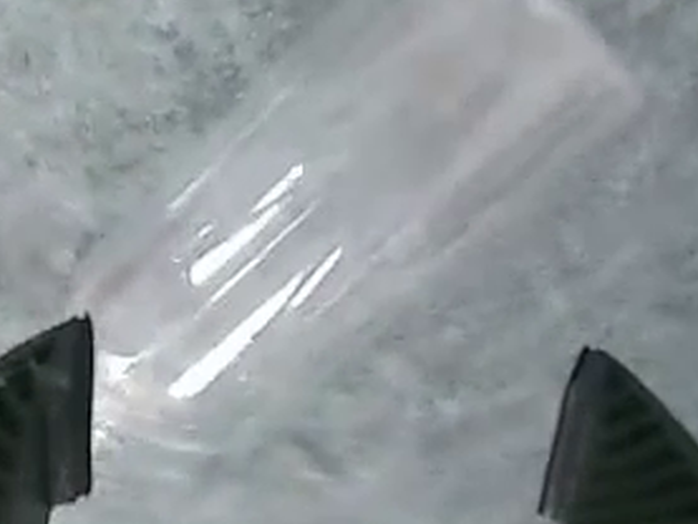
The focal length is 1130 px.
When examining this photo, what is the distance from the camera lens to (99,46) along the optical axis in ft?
0.648

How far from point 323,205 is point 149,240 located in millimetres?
33

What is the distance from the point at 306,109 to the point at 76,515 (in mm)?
96

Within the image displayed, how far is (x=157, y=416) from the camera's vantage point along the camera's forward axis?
222 mm

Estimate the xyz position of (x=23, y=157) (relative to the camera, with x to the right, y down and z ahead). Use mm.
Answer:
(-60, -19, 205)

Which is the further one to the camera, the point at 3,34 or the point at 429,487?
the point at 429,487

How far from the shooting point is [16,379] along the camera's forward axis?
11.8 centimetres

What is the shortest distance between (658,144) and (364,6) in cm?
5.6

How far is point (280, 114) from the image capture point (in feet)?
0.659

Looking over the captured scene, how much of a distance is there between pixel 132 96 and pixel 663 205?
9.5 cm

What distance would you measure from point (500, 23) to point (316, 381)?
0.074 metres

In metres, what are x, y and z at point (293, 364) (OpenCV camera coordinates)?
(-0.011, 0.019, 0.217)

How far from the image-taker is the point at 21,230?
21.0 centimetres

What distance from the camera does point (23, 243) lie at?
0.692 ft

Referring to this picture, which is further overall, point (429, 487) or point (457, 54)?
point (429, 487)

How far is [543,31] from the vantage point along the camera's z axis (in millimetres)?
196

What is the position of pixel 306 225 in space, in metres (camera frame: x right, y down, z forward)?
(-0.008, -0.007, 0.208)

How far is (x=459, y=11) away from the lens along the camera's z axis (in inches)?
7.65

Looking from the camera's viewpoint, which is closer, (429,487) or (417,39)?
(417,39)

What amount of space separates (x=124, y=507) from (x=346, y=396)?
0.051 meters

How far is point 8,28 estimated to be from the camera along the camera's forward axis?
197mm
